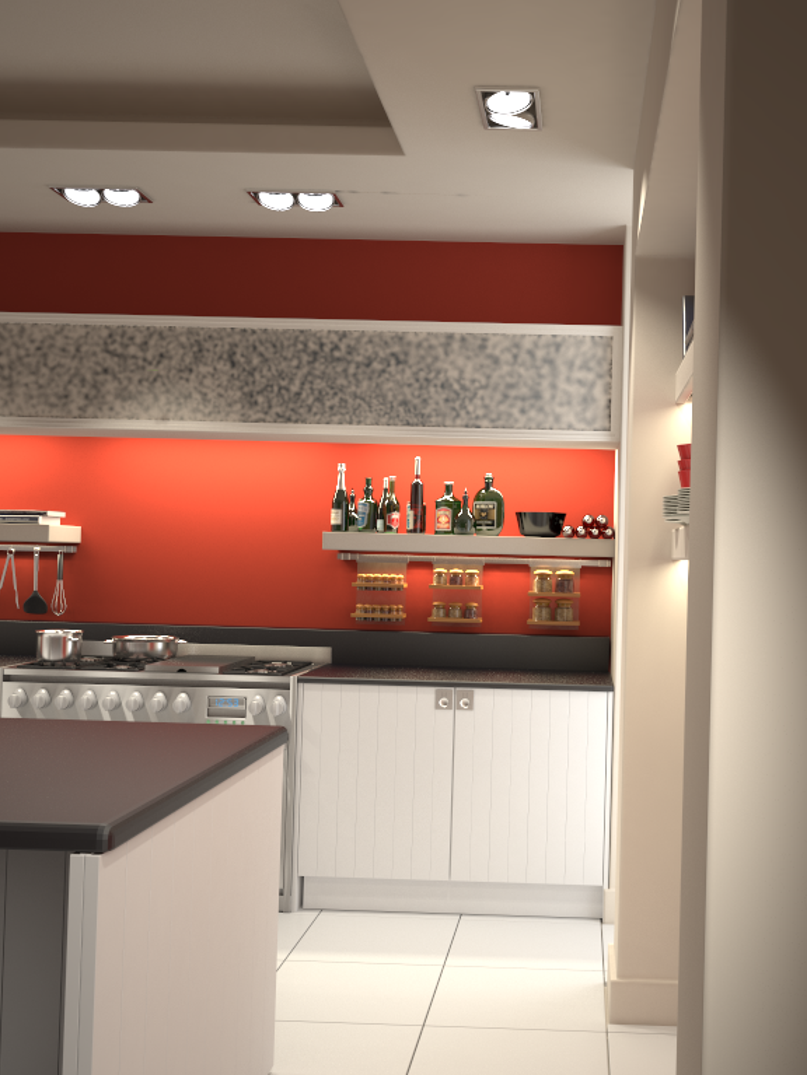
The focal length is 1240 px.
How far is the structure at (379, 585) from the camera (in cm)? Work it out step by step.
Edges: (379, 555), (379, 624)
Physical size: about 33.9 cm
Size in pixels = 624 - 555 = 69 px
Depth = focal length * physical size / size in pixels = 1240 * 33.9 / 69 = 609.2 cm
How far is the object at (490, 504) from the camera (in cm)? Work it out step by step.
Edges: (489, 473), (487, 534)
Physical size: about 29.9 cm
Size in pixels = sqrt((489 - 487)^2 + (534 - 473)^2) = 61 px
Depth = focal length * physical size / size in pixels = 1240 * 29.9 / 61 = 607.8 cm
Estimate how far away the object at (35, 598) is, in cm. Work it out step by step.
Edges: (34, 550), (43, 614)
Physical size: about 32.1 cm
Size in pixels = sqrt((43 - 34)^2 + (614 - 550)^2) = 65 px
Depth = focal length * physical size / size in pixels = 1240 * 32.1 / 65 = 612.4 cm
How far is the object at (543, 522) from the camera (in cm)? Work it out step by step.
Edges: (516, 518), (565, 519)
Physical size: about 23.6 cm
Size in pixels = sqrt((565 - 516)^2 + (519 - 518)^2) = 49 px
Depth = focal length * physical size / size in pixels = 1240 * 23.6 / 49 = 597.2 cm
